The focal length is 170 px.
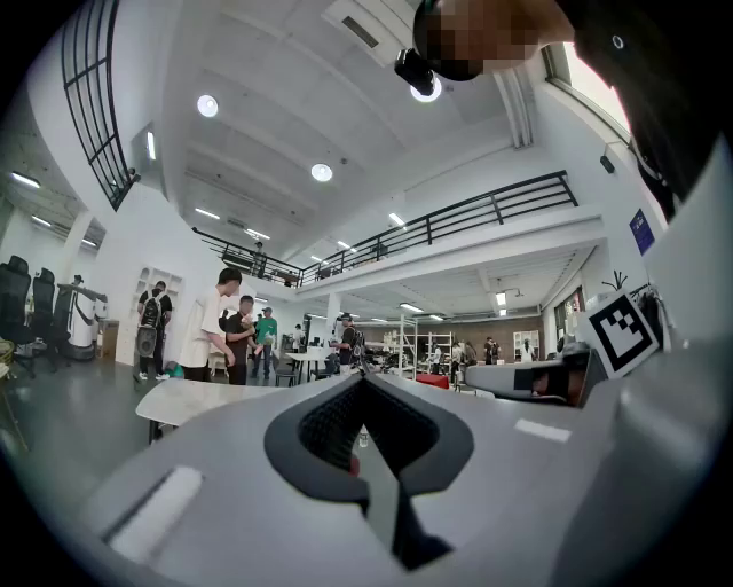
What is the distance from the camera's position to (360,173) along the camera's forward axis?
4063 millimetres

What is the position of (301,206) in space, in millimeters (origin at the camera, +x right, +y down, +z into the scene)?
(-1922, -2675, 5092)

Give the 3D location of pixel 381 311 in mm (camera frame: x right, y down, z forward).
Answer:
(707, 743, 5939)

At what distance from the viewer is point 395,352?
3279mm

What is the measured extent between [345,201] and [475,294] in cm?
456.2

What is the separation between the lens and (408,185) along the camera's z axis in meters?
3.904

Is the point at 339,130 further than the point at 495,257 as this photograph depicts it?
Yes

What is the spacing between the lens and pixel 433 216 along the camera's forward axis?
3280 mm

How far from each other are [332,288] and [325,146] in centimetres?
352.9

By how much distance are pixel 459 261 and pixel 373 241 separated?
2450mm

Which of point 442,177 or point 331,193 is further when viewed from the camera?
point 331,193

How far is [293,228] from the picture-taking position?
5995 mm

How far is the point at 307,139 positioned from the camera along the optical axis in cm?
303.9

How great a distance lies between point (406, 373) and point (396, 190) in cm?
433.1

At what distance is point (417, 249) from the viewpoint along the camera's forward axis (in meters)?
2.995

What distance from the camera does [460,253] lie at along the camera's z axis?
2.467 meters

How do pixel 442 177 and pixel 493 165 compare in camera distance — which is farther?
pixel 442 177

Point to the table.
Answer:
(189, 396)
